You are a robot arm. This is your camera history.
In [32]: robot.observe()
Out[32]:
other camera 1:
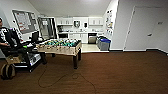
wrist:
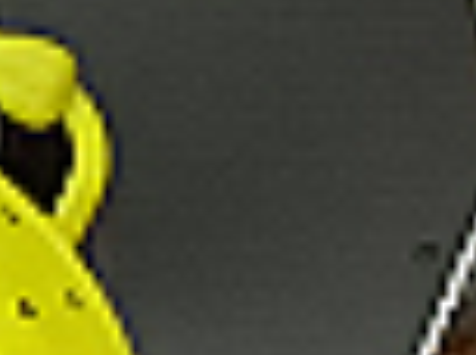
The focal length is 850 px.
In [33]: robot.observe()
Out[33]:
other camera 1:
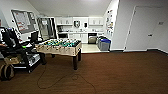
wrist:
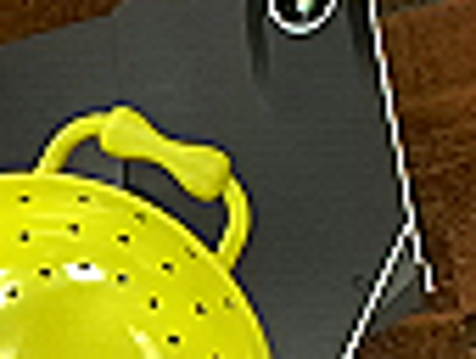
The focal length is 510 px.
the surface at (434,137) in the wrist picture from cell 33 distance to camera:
65 cm.
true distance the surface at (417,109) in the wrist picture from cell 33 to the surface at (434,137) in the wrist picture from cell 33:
4 cm.
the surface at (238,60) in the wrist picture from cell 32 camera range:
41 cm.
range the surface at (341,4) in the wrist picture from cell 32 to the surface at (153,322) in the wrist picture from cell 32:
17 cm.
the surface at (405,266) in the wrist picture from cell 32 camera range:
39 cm.
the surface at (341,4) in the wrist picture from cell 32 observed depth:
41 cm.
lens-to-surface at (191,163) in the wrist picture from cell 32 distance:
41 cm.
